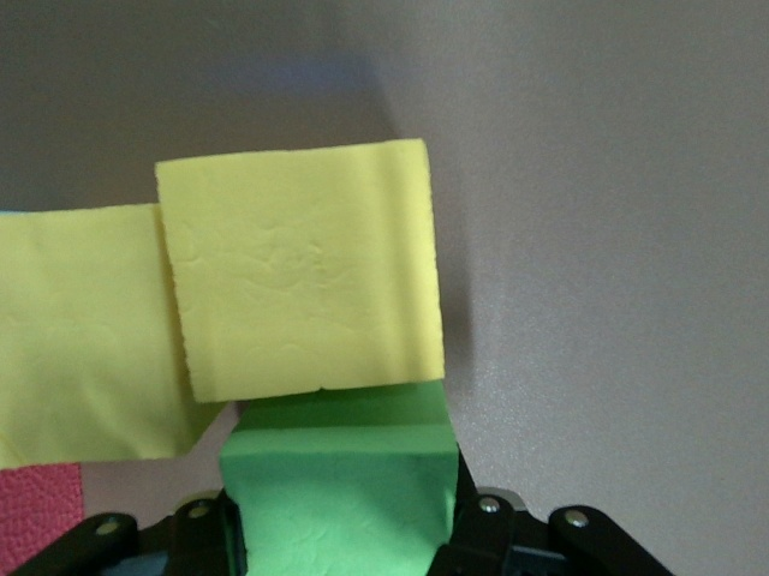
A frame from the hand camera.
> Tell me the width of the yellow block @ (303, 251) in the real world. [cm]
6.2 cm
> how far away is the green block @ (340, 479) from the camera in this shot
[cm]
11.0 cm
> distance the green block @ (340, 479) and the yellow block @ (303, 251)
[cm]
5.5 cm
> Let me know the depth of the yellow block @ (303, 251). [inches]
4.3 in
